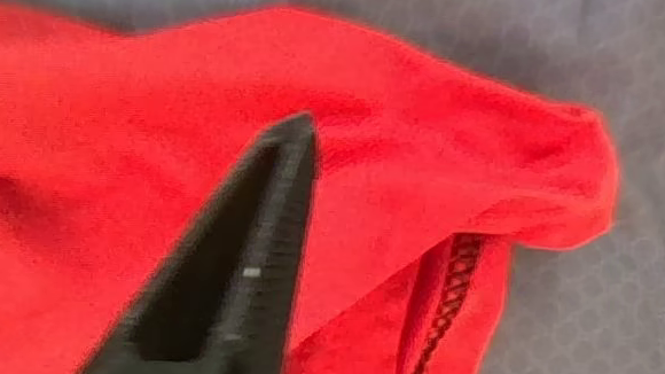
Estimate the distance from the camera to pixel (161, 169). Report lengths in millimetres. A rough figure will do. 170
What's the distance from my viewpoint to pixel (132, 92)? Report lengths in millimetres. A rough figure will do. 164
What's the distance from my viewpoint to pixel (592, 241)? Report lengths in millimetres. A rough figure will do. 199
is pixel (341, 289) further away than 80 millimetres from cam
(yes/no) Yes.
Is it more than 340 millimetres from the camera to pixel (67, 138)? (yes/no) No.
